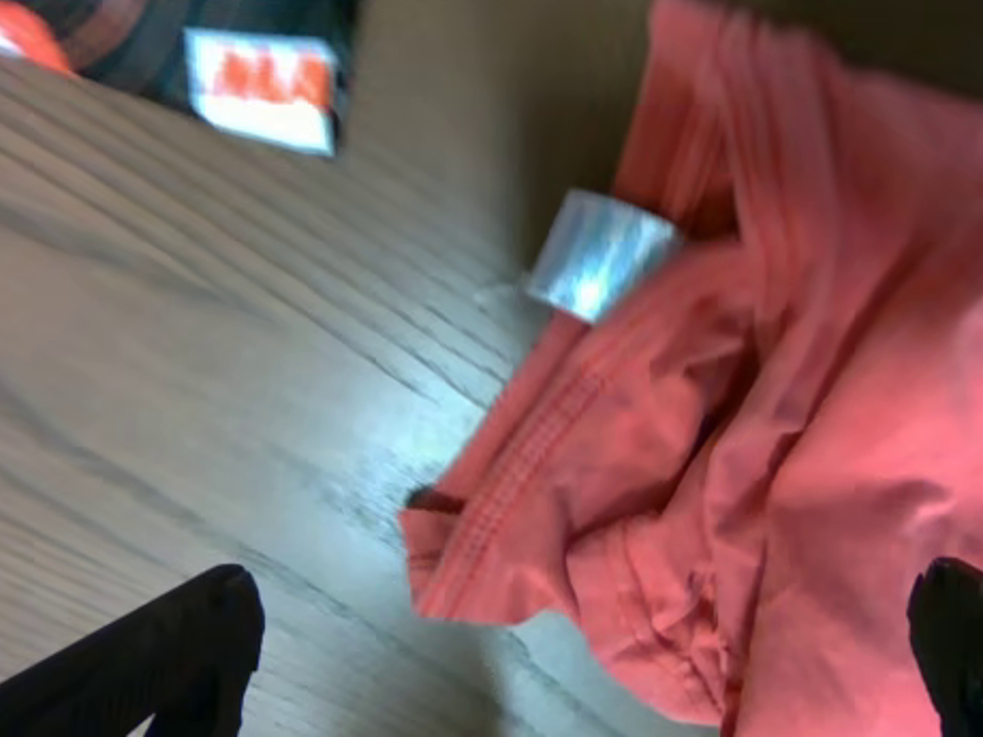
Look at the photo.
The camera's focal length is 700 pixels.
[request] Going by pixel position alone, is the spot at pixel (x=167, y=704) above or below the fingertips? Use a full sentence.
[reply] The spot at pixel (x=167, y=704) appears below the fingertips in the picture.
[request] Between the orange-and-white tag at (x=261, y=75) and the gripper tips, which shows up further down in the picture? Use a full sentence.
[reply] In the picture, the gripper tips appear further down.
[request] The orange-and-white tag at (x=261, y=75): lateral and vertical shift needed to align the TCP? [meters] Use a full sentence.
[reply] Getting the TCP in line with the orange-and-white tag at (x=261, y=75) takes 0.079 m to the left and 0.059 m up.
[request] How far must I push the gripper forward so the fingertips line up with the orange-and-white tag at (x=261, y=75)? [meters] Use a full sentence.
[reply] Moving straight along its axis, the tool tip reaches the level of the orange-and-white tag at (x=261, y=75) after 0.111 m.
